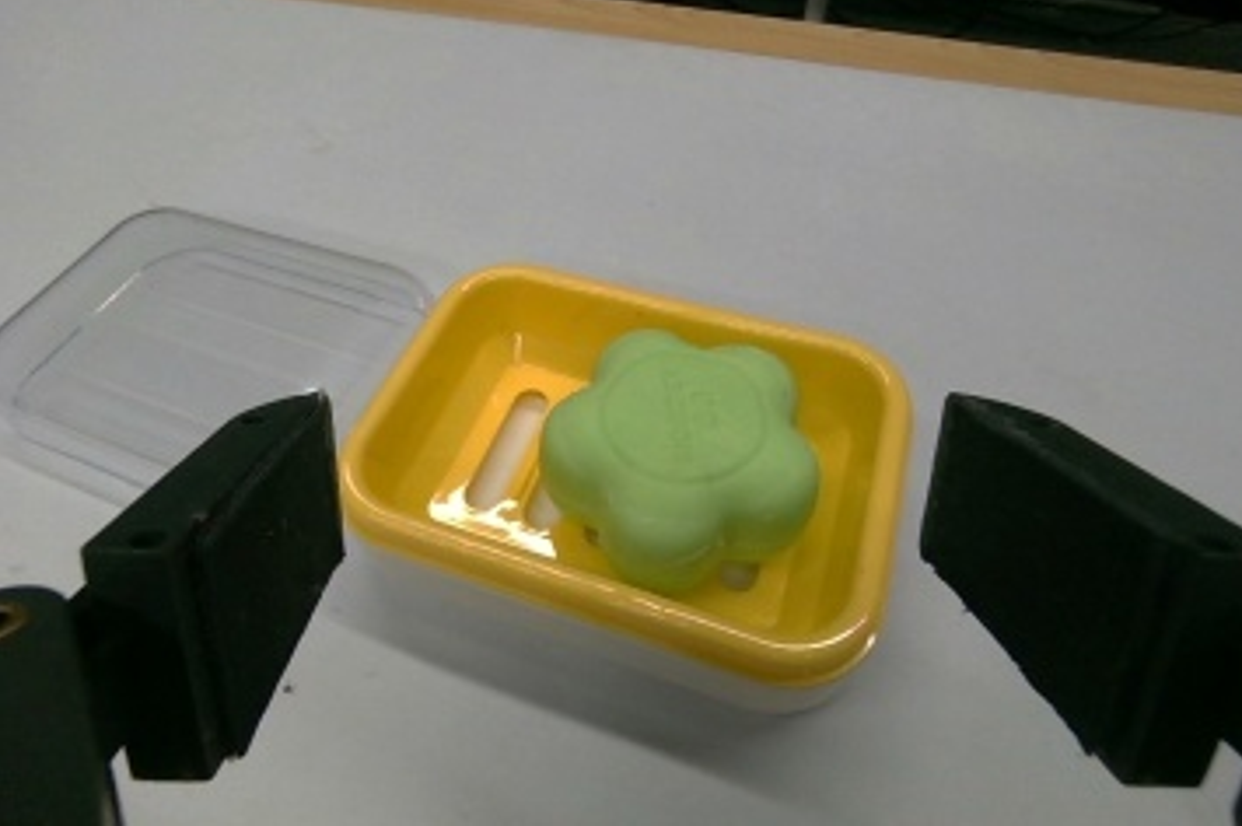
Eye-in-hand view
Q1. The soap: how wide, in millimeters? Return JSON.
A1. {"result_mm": 61}

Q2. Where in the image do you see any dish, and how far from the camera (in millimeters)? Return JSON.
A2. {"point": [425, 358], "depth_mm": 206}

